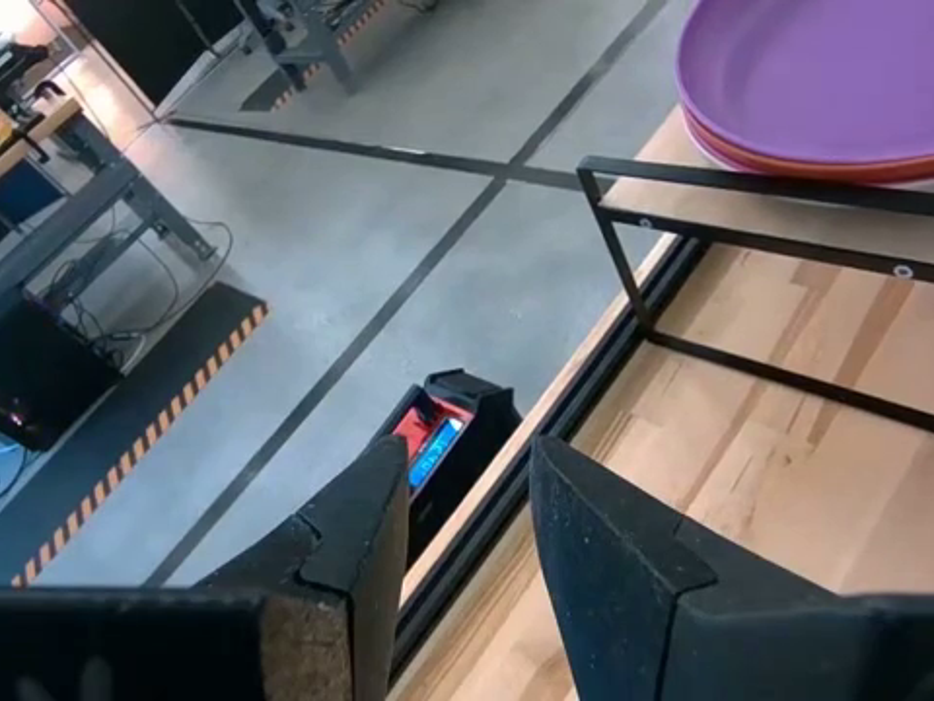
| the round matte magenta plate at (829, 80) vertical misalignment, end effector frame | up by 79 millimeters |
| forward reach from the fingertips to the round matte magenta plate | 248 millimeters |
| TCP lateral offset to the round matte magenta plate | right by 196 millimeters |
